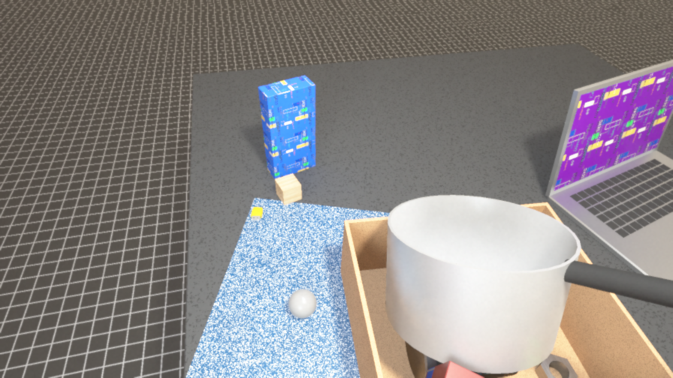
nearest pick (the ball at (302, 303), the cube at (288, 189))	ball
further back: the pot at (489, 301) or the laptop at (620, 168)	laptop
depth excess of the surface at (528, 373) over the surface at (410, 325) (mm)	96
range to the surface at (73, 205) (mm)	1743
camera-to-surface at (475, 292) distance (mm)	361
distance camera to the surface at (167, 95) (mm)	2421
